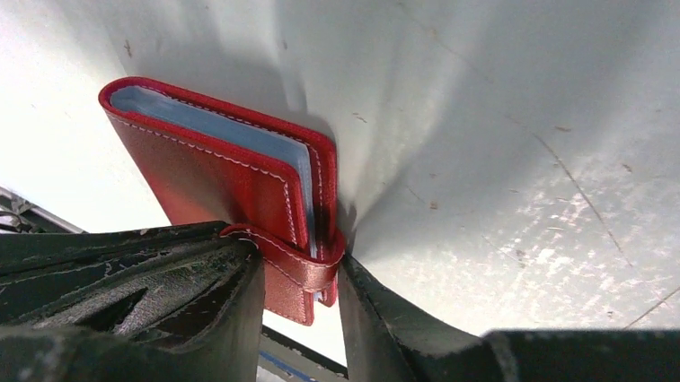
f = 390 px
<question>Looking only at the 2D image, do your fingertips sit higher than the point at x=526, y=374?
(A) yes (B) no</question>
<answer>A</answer>
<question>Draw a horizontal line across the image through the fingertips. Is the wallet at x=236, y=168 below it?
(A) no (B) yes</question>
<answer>A</answer>
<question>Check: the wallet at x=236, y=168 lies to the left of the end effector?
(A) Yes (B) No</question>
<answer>A</answer>
